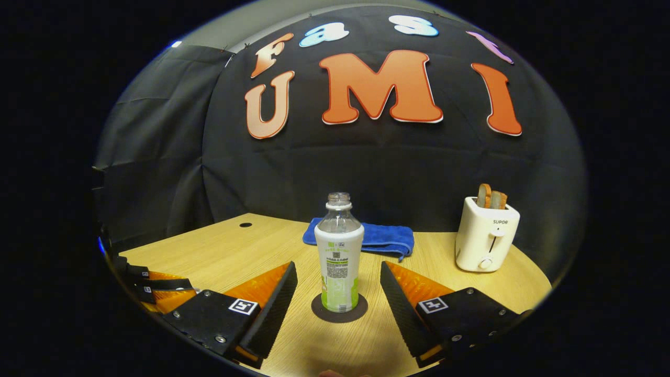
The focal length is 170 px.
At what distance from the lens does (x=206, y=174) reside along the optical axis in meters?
0.658

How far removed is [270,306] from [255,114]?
680 millimetres

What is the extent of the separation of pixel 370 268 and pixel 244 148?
25.37 inches

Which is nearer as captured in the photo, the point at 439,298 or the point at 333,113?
the point at 439,298

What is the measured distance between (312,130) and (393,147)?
245mm

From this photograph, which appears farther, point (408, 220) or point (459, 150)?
point (408, 220)

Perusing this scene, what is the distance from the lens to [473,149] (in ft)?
0.992

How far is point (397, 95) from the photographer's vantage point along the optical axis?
0.338 meters

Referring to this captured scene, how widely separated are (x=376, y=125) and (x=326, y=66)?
288mm

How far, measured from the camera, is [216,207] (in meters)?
0.685

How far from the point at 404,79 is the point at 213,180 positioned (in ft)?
2.914

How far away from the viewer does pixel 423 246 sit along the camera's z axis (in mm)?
369

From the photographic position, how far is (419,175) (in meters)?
0.388

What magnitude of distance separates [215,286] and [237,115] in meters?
0.710

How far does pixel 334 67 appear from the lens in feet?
1.231

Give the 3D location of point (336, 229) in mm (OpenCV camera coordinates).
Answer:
(0, 41, 160)

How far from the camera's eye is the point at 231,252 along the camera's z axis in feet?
1.205

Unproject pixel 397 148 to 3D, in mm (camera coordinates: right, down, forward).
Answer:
(154, -125, 389)

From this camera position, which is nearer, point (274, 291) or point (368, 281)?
point (274, 291)

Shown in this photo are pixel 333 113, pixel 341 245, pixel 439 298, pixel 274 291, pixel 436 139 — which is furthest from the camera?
pixel 333 113

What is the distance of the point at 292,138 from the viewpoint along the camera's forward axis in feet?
1.643

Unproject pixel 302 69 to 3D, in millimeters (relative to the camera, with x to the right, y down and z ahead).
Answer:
(-121, -490, 426)

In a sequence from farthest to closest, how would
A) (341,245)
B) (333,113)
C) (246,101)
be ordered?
1. (246,101)
2. (333,113)
3. (341,245)
